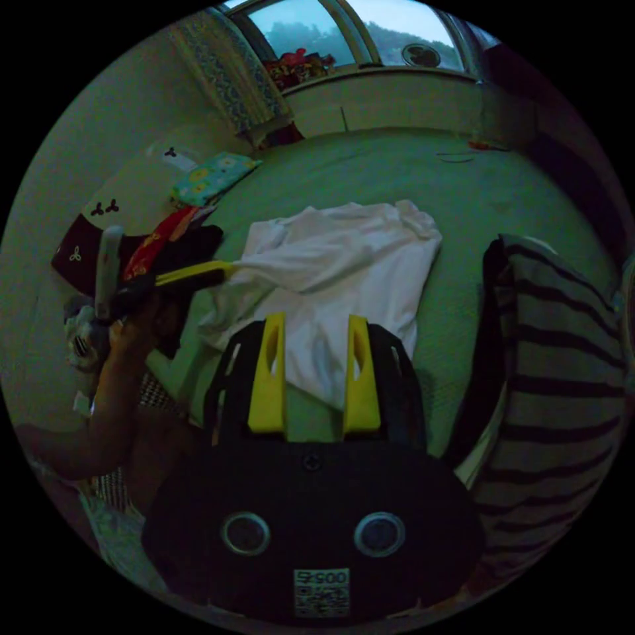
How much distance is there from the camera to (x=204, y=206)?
33.86 inches

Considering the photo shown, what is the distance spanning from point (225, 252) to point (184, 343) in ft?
1.033

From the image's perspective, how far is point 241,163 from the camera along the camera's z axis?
0.978 m

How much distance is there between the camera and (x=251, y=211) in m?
0.626

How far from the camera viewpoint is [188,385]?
388 millimetres

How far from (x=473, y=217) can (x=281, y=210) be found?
0.551 m

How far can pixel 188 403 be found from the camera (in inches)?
14.46

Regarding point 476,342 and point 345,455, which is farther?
point 476,342

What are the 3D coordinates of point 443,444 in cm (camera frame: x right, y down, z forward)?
(16.2, 15.8, 17.9)

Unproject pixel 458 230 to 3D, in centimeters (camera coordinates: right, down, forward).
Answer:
(29.1, -19.4, 29.7)

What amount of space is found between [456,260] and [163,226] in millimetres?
1369

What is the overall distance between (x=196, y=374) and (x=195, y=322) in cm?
15.1

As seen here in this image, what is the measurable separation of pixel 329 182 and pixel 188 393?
30.70 inches

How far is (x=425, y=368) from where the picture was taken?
0.754 ft

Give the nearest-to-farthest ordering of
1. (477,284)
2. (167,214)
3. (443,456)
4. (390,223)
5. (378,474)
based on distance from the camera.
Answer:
(378,474)
(443,456)
(477,284)
(390,223)
(167,214)

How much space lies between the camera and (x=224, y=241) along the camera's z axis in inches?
22.99

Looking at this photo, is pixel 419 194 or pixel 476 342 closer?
pixel 476 342

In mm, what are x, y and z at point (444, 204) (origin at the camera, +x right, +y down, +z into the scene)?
(308, -289, 339)

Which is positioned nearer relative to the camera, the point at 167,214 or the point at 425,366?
the point at 425,366

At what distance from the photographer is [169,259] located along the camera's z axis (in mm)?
554

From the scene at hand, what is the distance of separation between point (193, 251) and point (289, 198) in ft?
1.267

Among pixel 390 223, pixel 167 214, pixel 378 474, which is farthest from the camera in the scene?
pixel 167 214

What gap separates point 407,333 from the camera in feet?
0.822
